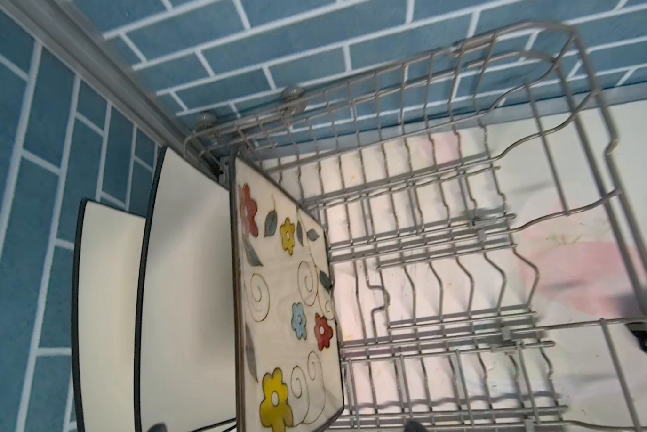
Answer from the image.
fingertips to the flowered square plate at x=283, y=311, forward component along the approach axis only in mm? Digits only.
163
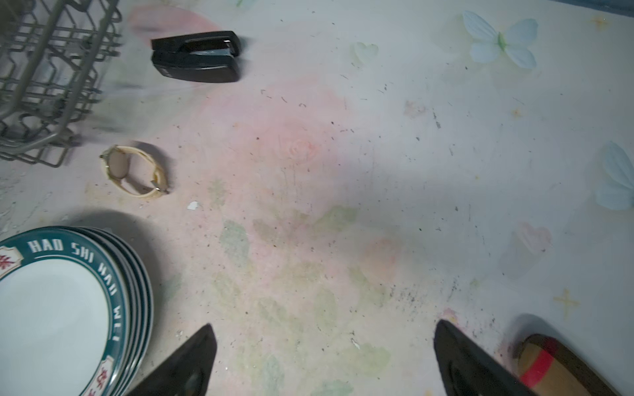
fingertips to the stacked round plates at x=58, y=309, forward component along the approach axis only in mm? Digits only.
95
